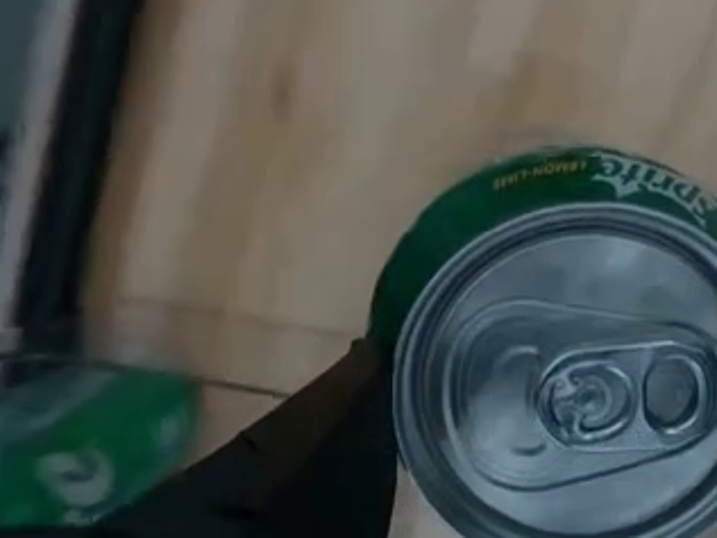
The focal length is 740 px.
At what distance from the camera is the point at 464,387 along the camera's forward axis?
10.1 cm

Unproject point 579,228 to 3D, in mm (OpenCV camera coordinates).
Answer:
(29, -5, 93)

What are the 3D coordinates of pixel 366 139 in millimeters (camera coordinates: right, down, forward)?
(4, -54, 312)

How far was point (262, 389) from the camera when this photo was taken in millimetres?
351

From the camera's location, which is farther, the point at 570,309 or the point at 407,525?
the point at 407,525

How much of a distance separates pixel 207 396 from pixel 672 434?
0.288 meters

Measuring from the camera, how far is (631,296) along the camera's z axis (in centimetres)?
9.4

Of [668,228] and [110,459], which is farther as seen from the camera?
[110,459]

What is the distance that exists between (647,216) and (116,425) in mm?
255

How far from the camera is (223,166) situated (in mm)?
333

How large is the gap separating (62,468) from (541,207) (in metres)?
0.229

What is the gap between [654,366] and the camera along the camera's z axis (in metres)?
0.095

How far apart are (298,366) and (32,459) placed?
113mm

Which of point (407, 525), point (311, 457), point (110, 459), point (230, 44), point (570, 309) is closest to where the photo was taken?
point (311, 457)

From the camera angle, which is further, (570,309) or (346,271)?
(346,271)

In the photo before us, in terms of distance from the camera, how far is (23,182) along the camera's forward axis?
1.125 ft

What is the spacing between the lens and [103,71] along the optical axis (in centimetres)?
32.4

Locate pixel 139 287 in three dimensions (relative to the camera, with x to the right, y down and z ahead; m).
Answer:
(-0.096, 0.008, 0.357)

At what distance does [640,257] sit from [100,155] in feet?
0.961

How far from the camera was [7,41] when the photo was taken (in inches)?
13.45

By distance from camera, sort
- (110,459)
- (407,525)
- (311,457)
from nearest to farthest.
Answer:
(311,457) < (110,459) < (407,525)

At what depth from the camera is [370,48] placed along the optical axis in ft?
0.993

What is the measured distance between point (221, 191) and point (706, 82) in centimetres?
20.9
